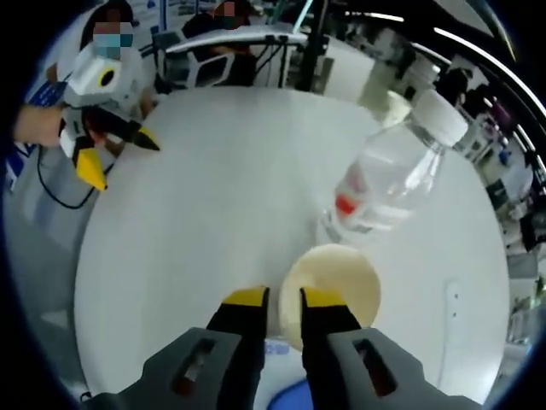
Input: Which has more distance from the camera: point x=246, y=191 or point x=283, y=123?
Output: Point x=283, y=123
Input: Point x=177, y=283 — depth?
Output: About 15.1 cm
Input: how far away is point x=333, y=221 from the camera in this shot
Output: About 15.3 cm
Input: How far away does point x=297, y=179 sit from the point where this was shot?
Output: About 23.4 cm
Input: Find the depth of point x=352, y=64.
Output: About 116.0 cm
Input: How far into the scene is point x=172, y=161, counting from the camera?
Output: About 22.3 cm
